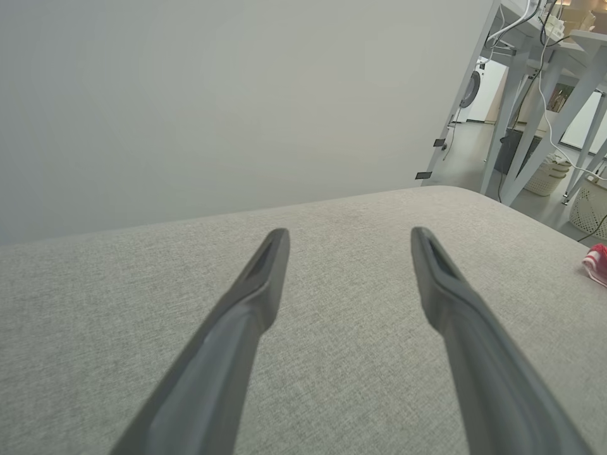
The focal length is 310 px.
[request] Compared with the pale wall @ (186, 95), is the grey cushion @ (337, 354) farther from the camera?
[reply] No.
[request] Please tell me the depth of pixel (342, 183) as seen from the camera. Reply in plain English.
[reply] Around 26.6 inches.
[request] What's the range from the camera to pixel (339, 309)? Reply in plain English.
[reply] Roughly 8.4 inches.
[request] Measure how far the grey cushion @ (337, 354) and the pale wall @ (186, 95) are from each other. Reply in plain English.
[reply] About 15.8 inches, straight-line.
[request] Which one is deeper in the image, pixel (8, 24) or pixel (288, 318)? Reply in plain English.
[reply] Pixel (8, 24), by depth.
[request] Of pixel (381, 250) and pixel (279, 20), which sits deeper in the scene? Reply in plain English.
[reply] That would be pixel (279, 20).
